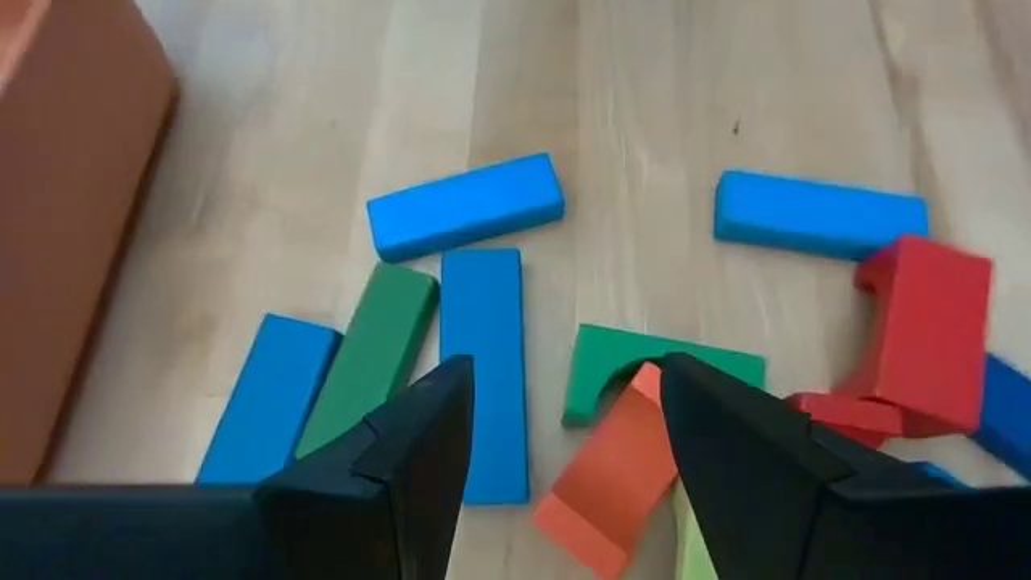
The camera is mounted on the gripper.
Suppose a haze effect is added that grows stronger toward the top of the picture; which of the blue block located at <488, 202> or the green block located at <392, 319> looks hazier?
A) the green block
B) the blue block
B)
Scanning the picture right to left like Arabic text, which would you reach first, the blue block located at <488, 202> or the red block located at <919, 372>?
A) the red block
B) the blue block
A)
If I poke the right side of the red block located at <919, 372>, as seen in the image, does it move closer to the blue block located at <488, 202>?
A) no
B) yes
B)
